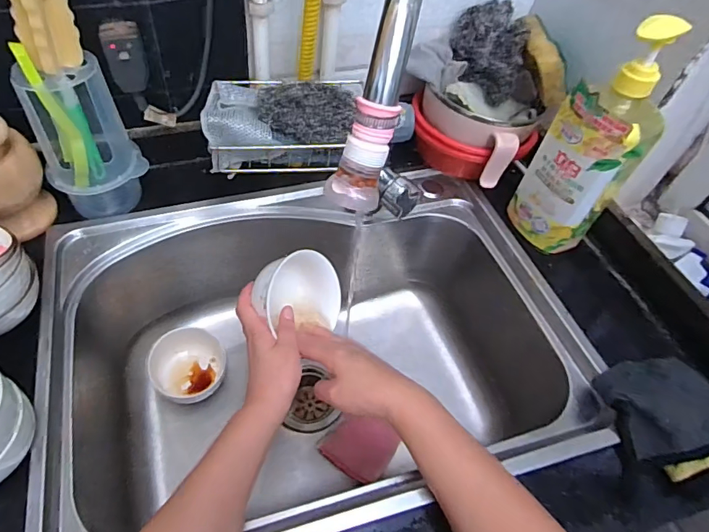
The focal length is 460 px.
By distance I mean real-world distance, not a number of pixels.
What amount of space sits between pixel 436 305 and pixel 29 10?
0.605 meters

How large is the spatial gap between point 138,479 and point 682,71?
2.485 feet

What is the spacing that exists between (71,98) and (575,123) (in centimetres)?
54.7

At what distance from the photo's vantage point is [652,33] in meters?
0.431

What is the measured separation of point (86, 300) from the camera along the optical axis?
514 millimetres

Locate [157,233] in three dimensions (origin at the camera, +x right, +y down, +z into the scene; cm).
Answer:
(-26.5, -4.3, 58.1)

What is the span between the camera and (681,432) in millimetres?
460

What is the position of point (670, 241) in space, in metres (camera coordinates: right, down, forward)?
(0.383, -0.029, 0.613)

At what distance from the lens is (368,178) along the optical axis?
1.068 ft

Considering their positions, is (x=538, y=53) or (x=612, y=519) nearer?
(x=612, y=519)

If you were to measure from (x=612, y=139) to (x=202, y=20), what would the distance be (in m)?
0.464

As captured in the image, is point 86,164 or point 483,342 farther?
point 483,342

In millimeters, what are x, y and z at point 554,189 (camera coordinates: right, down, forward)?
(228, -89, 567)

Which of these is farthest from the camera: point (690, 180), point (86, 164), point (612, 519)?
point (690, 180)

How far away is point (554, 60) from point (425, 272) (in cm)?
31.5

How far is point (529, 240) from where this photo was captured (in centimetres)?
62.8

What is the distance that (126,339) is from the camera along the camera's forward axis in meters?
0.604

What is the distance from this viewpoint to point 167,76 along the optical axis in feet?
1.833

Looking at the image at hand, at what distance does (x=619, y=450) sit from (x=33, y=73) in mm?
686

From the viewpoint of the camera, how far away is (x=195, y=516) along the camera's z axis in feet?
1.098

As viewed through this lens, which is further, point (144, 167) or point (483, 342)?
point (483, 342)

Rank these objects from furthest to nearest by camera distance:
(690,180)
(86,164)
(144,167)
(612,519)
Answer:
(690,180) > (144,167) > (86,164) > (612,519)

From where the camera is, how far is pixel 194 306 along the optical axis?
0.699m
